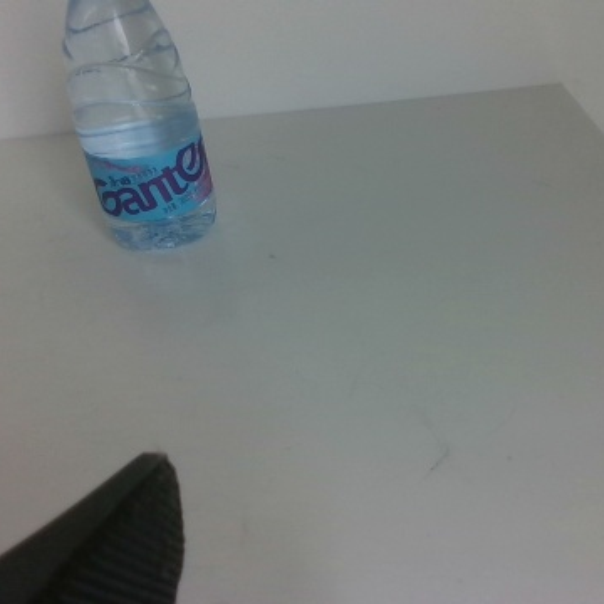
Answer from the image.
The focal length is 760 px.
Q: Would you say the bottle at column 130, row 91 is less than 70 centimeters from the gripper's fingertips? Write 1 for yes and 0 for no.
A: 1
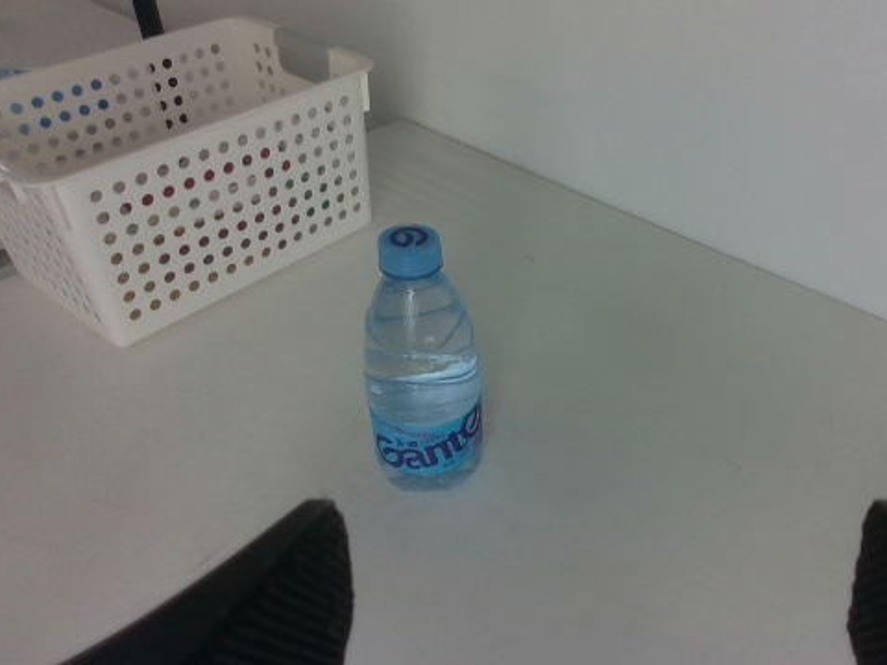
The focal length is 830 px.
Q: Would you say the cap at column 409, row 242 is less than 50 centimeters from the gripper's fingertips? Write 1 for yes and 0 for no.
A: 1
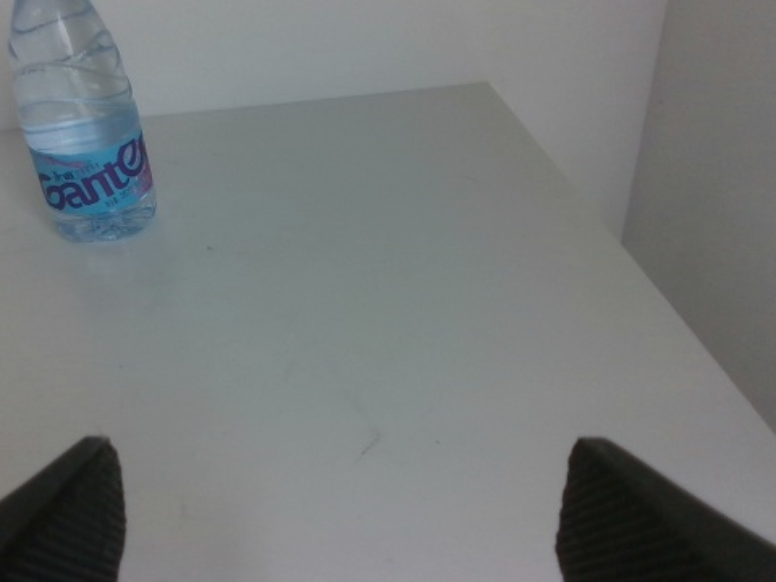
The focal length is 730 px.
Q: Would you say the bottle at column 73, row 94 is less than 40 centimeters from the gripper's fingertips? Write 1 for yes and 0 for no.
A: 1
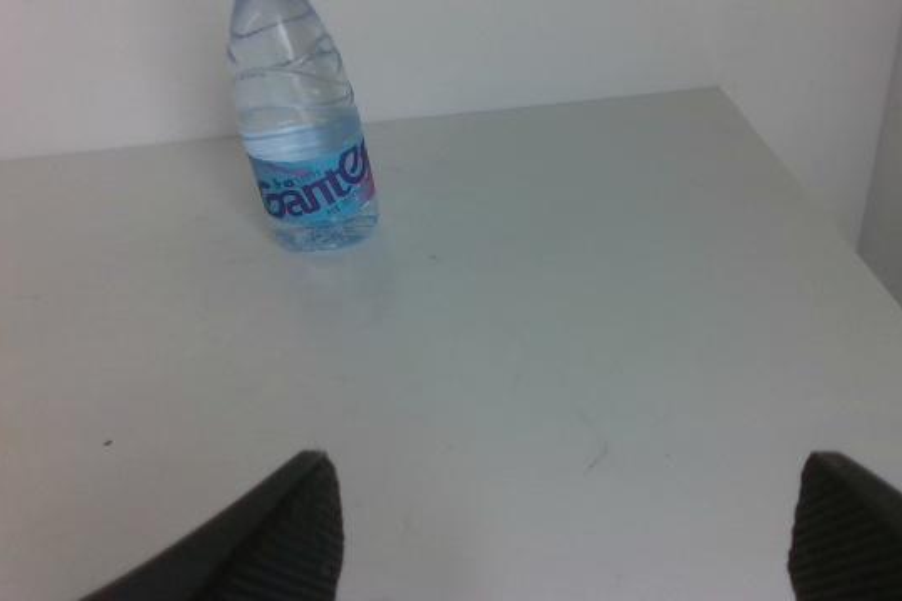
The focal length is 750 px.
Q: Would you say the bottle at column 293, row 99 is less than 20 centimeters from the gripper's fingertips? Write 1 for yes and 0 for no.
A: 0
